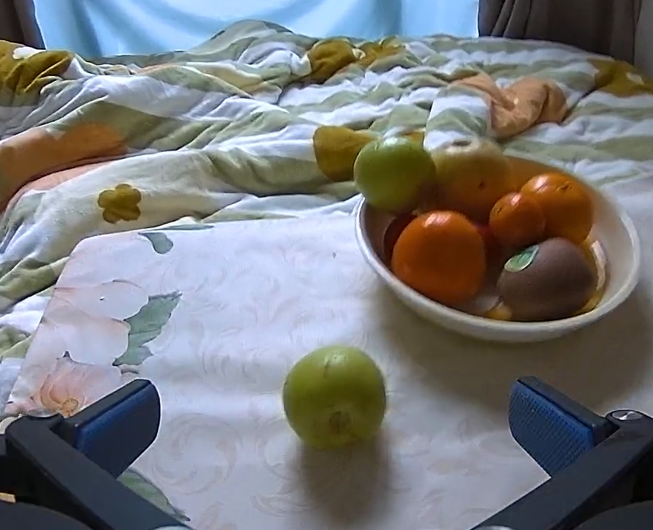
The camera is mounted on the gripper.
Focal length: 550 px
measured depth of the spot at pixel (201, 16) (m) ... 1.407
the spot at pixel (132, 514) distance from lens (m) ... 0.067
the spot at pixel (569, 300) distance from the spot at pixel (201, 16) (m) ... 1.418
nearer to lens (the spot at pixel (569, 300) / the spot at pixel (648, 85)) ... spot at pixel (569, 300)
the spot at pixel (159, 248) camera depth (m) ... 0.405
